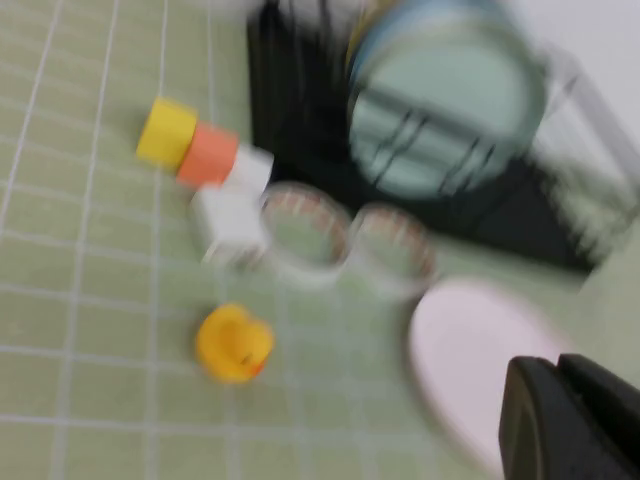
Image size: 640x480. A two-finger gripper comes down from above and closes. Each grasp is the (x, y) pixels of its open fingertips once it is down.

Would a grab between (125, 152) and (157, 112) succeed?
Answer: No

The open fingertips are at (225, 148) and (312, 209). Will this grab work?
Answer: No

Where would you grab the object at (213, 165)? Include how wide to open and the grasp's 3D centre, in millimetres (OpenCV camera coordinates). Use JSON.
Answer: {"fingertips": [[182, 189], [281, 256]], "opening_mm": 88, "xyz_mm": [-62, -19, 448]}

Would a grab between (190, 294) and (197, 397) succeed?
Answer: No

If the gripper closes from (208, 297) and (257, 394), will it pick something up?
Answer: Yes

